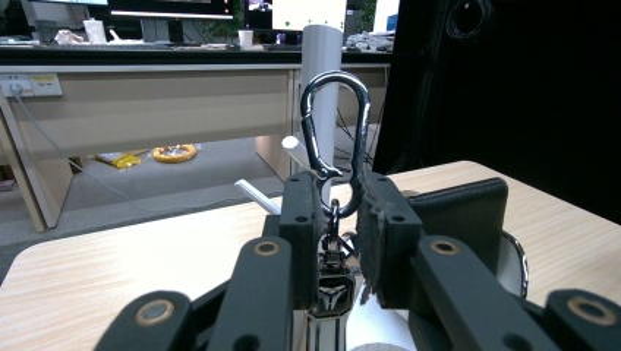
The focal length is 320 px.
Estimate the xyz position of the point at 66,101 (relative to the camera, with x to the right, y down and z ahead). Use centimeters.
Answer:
(-93.0, -28.1, 120.6)

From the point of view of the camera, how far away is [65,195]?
1.606 metres

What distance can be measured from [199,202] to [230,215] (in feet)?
4.237

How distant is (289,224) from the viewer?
7.7 centimetres

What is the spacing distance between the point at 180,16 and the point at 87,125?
0.784 metres

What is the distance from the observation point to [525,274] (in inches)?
10.71

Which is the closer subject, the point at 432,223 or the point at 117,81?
the point at 432,223

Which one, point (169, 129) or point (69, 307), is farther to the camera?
point (169, 129)

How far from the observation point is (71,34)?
1.390 meters

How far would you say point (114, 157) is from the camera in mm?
2031

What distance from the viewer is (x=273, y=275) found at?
6.1 centimetres

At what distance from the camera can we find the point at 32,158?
4.091ft

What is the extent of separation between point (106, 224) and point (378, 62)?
4.646ft

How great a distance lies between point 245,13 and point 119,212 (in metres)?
1.244

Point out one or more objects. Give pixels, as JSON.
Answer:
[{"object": "carabiner", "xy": [334, 139]}]

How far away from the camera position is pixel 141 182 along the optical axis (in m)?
1.809

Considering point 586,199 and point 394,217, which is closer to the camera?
point 394,217

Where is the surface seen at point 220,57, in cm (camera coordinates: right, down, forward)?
(-30.7, -40.7, 109.7)
